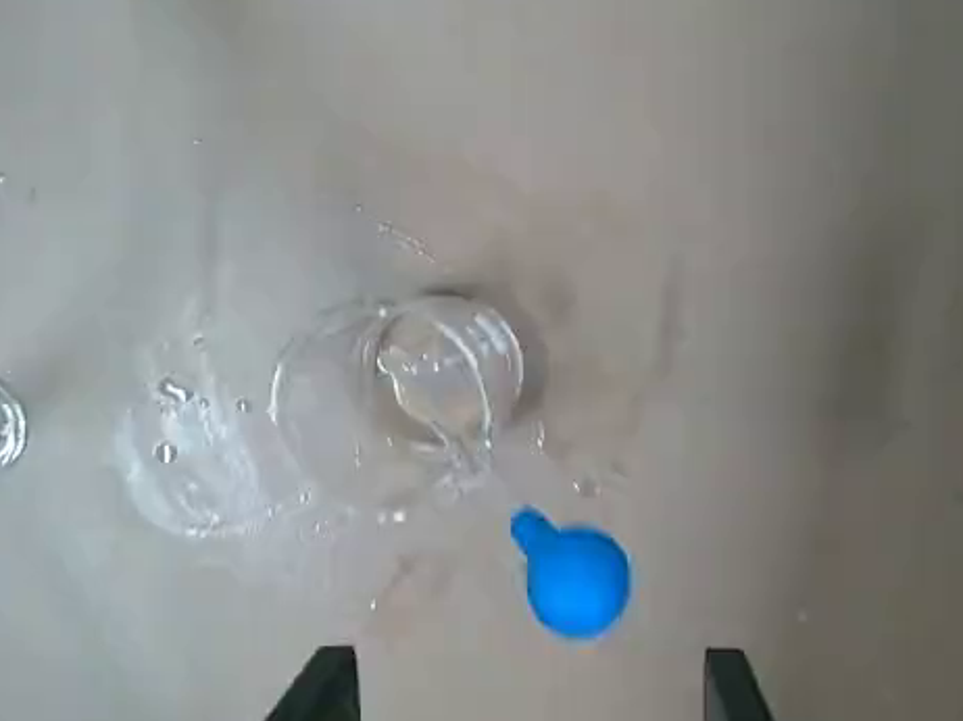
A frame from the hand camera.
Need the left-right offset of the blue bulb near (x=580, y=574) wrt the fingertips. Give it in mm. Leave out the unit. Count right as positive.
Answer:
8
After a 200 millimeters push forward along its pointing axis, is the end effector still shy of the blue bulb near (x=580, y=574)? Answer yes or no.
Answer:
no
